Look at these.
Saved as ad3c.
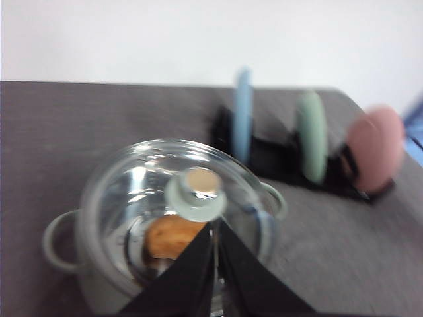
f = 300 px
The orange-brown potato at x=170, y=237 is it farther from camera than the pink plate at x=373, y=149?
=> no
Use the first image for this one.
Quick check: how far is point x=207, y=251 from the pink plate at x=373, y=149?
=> 0.609 meters
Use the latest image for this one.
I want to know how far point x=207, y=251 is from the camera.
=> 0.099 meters
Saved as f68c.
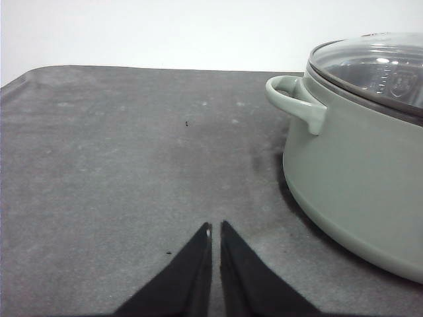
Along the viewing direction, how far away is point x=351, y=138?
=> 0.212 meters
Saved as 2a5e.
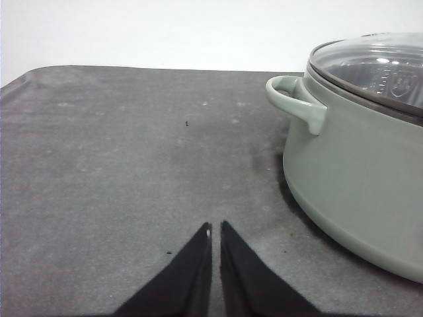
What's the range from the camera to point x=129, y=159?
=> 0.379 meters
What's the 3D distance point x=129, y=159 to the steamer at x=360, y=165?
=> 0.271 meters
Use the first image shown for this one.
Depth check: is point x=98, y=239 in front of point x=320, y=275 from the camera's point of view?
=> yes
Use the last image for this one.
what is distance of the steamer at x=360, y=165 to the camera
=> 0.212 meters
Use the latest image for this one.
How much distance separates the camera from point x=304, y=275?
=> 0.246 meters
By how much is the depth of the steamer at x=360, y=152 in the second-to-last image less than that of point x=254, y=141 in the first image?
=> 0.526 meters
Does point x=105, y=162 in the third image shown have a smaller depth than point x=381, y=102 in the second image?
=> no
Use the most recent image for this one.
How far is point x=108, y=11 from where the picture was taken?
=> 0.636 meters
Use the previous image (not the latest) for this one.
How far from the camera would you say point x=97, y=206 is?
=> 0.304 meters
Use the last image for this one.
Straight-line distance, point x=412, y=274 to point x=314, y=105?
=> 0.144 meters
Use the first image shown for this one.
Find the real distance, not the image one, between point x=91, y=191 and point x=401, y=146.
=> 0.549 meters
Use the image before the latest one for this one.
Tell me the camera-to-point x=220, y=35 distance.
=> 0.680 meters
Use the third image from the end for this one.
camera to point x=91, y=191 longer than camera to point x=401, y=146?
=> no
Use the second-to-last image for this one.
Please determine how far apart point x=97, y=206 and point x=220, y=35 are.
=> 0.513 meters
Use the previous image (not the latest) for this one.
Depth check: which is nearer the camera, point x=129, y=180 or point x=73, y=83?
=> point x=129, y=180
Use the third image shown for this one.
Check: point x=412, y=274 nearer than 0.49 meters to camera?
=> yes
